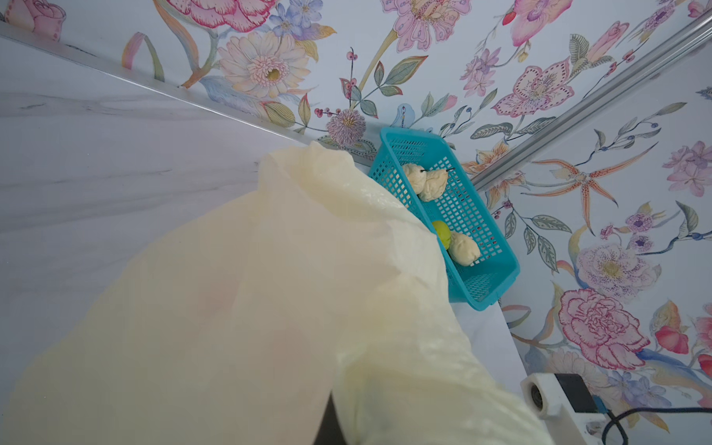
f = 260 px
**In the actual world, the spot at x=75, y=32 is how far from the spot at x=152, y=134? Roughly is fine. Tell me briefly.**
About 0.16 m.

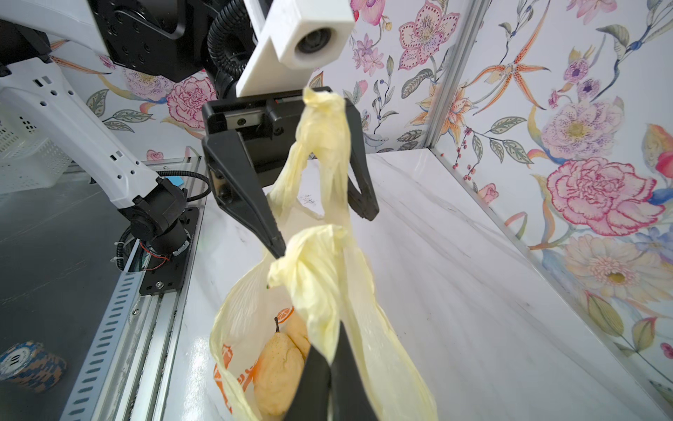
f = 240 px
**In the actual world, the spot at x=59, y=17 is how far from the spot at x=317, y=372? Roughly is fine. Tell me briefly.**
About 0.31 m.

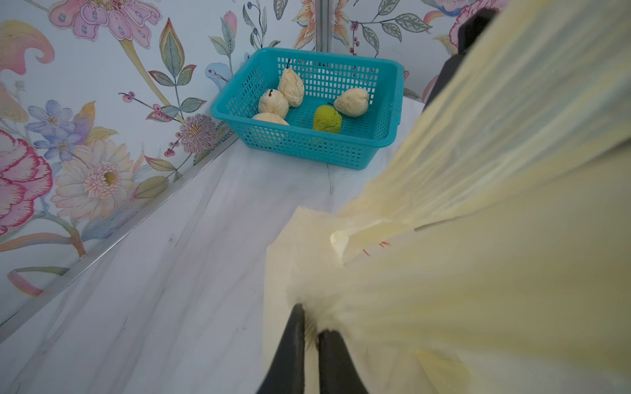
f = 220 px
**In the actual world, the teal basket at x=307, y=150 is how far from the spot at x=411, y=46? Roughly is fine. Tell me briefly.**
About 0.41 m.

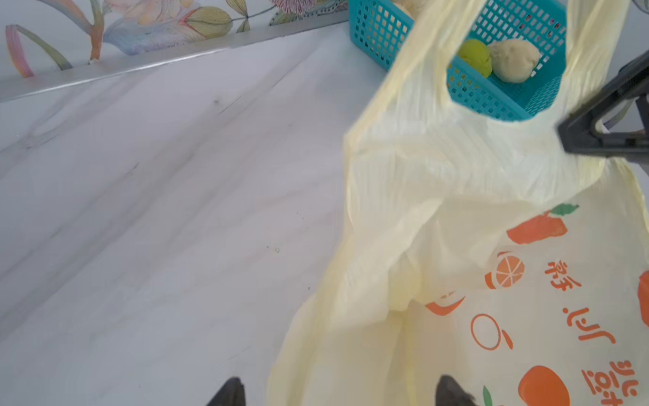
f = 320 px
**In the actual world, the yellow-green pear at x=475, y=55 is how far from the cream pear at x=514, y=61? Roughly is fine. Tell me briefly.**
About 0.08 m.

